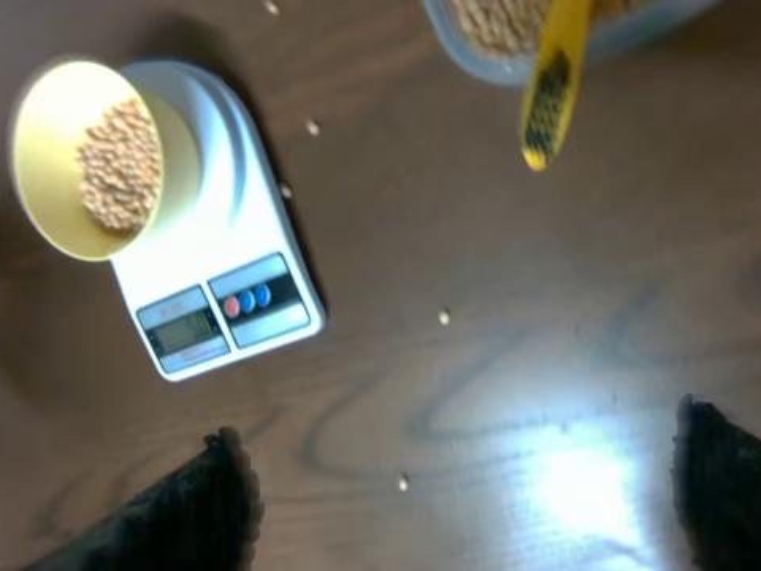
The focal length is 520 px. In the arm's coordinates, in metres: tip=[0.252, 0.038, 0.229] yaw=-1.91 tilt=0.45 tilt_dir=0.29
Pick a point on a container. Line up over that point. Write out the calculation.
Container: pixel (628, 30)
Spot straight below the gripper: (552, 313)
Gap right in the image ≈ 0.039 m
Gap up in the image ≈ 0.141 m
Image right, in the arm's axes = (cos(yaw), sin(yaw)) = (cos(-1.91), sin(-1.91)) = (-0.333, -0.943)
Image up, in the arm's axes = (-sin(yaw), cos(yaw)) = (0.943, -0.333)
Move = gap right × image right + gap up × image up = 0.039 × (-0.333, -0.943) + 0.141 × (0.943, -0.333) = (0.120, -0.084) m
Target = tip + move = (0.252, 0.038) + (0.120, -0.084) = (0.372, -0.046) m
Distance to move = √(0.120² + (-0.084)²) = 0.146 m
Already lined up (within 0.02 m)? 0.146 ≥ 0.02, so no
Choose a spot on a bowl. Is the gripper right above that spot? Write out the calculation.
Bowl: pixel (78, 88)
Spot straight below the gripper: (552, 313)
Gap right in the image ≈ -0.286 m
Gap up in the image ≈ 0.141 m
Image right, in the arm's axes = (cos(yaw), sin(yaw)) = (cos(-1.91), sin(-1.91)) = (-0.333, -0.943)
Image up, in the arm's axes = (-sin(yaw), cos(yaw)) = (0.943, -0.333)
Move = gap right × image right + gap up × image up = -0.286 × (-0.333, -0.943) + 0.141 × (0.943, -0.333) = (0.228, 0.223) m
Target = tip + move = (0.252, 0.038) + (0.228, 0.223) = (0.480, 0.261) m
Distance to move = √(0.228² + 0.223²) = 0.319 m
Lined up (within 0.02 m)? 0.319 ≥ 0.02, so no
